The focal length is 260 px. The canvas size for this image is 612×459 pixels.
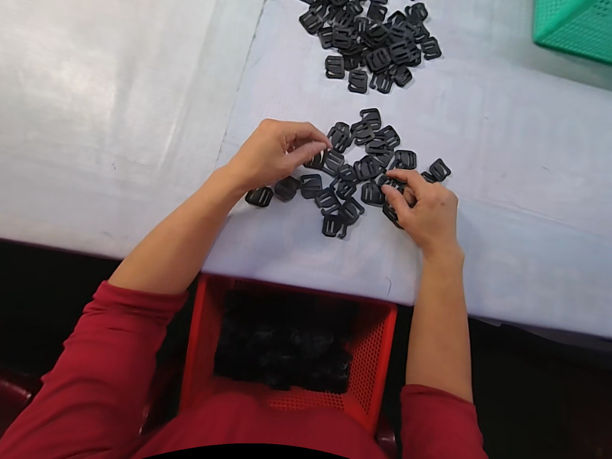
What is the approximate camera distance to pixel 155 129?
1.197 ft

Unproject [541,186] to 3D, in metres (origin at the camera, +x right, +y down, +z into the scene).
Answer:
(0.391, -0.071, 0.433)

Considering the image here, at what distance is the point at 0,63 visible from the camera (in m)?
0.348

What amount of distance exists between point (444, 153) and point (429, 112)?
0.240 ft

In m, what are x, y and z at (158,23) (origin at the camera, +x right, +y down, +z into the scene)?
(-0.217, -0.304, 0.385)

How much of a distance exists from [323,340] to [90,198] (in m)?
0.416

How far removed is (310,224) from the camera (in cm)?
37.4

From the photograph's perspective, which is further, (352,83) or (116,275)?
(352,83)

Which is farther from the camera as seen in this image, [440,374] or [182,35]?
[182,35]

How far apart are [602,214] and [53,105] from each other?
84.5cm

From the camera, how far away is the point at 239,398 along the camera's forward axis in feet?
0.890

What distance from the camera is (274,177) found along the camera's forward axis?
0.308 metres

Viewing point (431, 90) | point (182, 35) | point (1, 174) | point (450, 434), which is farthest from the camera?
point (431, 90)

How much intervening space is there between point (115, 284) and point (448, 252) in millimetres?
394

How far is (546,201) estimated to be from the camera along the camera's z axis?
0.432 m

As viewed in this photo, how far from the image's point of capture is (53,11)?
367 mm

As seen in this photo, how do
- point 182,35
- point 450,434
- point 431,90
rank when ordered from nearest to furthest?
point 450,434 < point 182,35 < point 431,90

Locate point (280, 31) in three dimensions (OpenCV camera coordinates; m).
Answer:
(-0.039, -0.312, 0.412)

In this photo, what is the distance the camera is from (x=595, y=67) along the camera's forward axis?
0.480 meters

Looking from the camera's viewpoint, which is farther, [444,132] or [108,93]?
[444,132]

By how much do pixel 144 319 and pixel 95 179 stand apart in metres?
0.198

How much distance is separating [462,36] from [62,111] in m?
0.631

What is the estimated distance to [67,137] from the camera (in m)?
0.344
